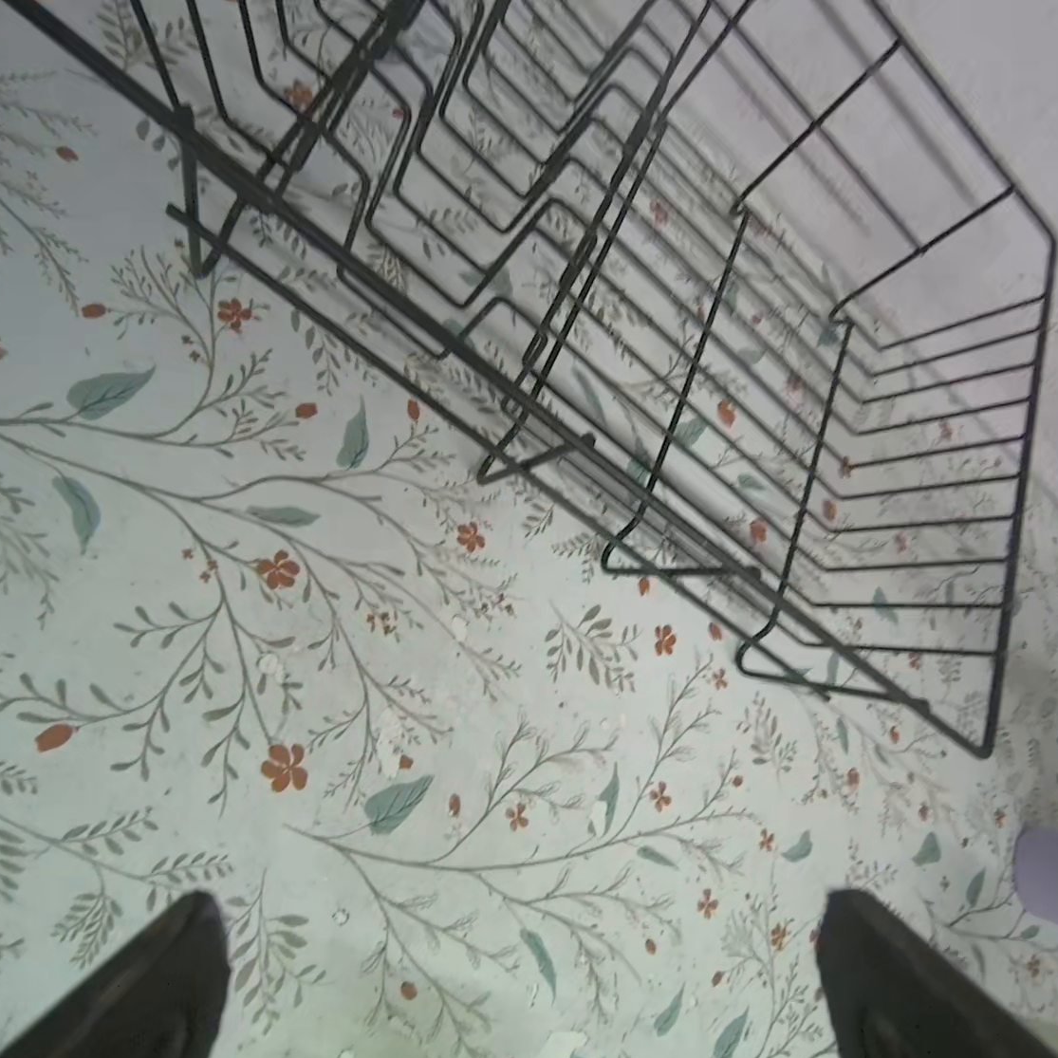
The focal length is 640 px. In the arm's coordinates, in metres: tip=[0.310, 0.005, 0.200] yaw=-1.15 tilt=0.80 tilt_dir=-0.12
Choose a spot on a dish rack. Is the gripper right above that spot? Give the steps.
Dish rack: pixel (671, 231)
Where the gripper would land: (303, 787)
Gap right in the image ≈ 0.209 m
Gap up in the image ≈ 0.314 m
Image right, in the arm's axes = (cos(yaw), sin(yaw)) = (cos(-1.15), sin(-1.15)) = (0.408, -0.913)
Image up, in the arm's axes = (-sin(yaw), cos(yaw)) = (0.913, 0.408)
Move = gap right × image right + gap up × image up = 0.209 × (0.408, -0.913) + 0.314 × (0.913, 0.408) = (0.372, -0.063) m
Goal = tip + move = (0.310, 0.005) + (0.372, -0.063) = (0.682, -0.058) m
Length of the move = √(0.372² + (-0.063)²) = 0.377 m
Lined up (within 0.02 m)? 0.377 ≥ 0.02, so no
